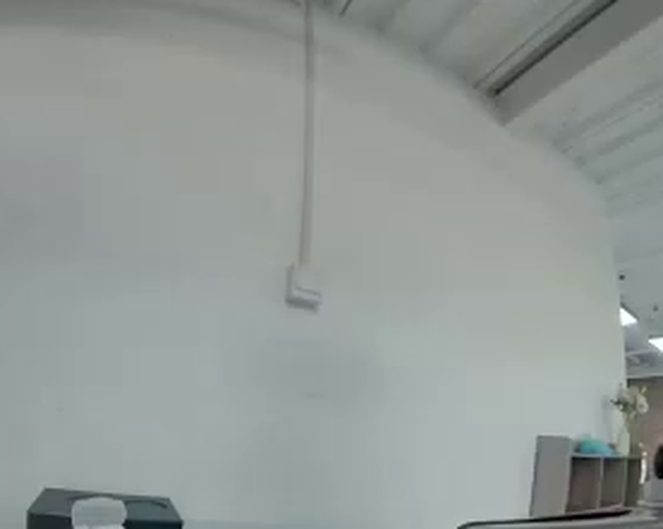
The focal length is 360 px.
dark box position in the image: <151, 525>
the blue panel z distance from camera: Not in the image
